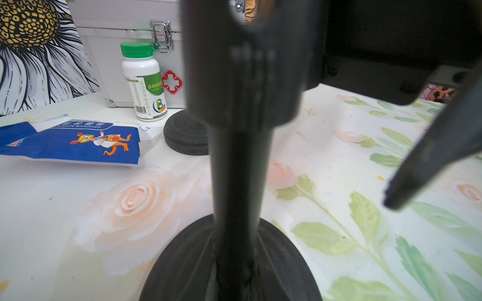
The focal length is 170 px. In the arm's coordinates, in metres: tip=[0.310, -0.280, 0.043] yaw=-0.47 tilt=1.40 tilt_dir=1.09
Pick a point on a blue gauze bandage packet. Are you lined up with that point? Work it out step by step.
Blue gauze bandage packet: pixel (61, 138)
Where the gripper would land if lowered straight down: (236, 241)
Error right in the picture ≈ -0.190 m
Error up in the picture ≈ 0.107 m
Picture right, in the arm's axes = (cos(yaw), sin(yaw)) = (cos(-0.47), sin(-0.47)) = (0.892, -0.453)
Picture up, in the arm's axes = (-sin(yaw), cos(yaw)) = (0.453, 0.892)
Move = error right × picture right + error up × picture up = -0.190 × (0.892, -0.453) + 0.107 × (0.453, 0.892) = (-0.121, 0.182) m
Target = tip + move = (0.310, -0.280) + (-0.121, 0.182) = (0.189, -0.098) m
Distance to move = √((-0.121)² + 0.182²) = 0.219 m
Lined up (within 0.02 m)? 0.219 ≥ 0.02, so no
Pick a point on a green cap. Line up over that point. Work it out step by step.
Green cap: pixel (134, 49)
Where the gripper would land if lowered straight down: (236, 241)
Error right in the picture ≈ -0.145 m
Error up in the picture ≈ 0.222 m
Picture right, in the arm's axes = (cos(yaw), sin(yaw)) = (cos(-0.47), sin(-0.47)) = (0.892, -0.453)
Picture up, in the arm's axes = (-sin(yaw), cos(yaw)) = (0.453, 0.892)
Move = error right × picture right + error up × picture up = -0.145 × (0.892, -0.453) + 0.222 × (0.453, 0.892) = (-0.029, 0.264) m
Target = tip + move = (0.310, -0.280) + (-0.029, 0.264) = (0.281, -0.016) m
Distance to move = √((-0.029)² + 0.264²) = 0.266 m
Lined up to begin with (within 0.02 m)? 0.266 ≥ 0.02, so no
